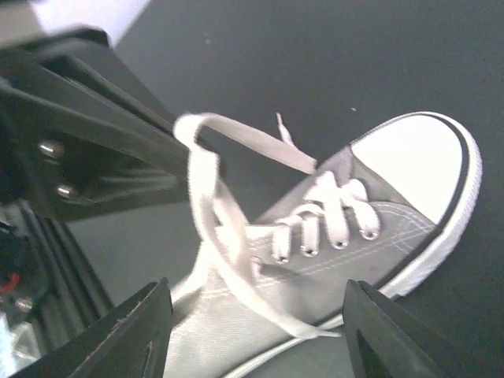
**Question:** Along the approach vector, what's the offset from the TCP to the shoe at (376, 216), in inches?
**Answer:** about 2.7 inches

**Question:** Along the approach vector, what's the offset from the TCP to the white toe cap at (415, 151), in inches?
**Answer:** about 3.8 inches

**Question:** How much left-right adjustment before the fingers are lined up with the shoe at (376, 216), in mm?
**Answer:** right by 63 millimetres

